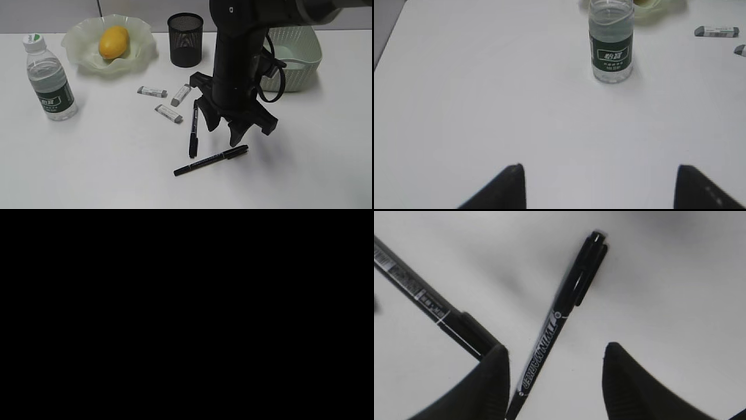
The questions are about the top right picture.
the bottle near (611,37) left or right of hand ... right
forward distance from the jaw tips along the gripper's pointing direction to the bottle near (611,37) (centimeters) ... 32.0
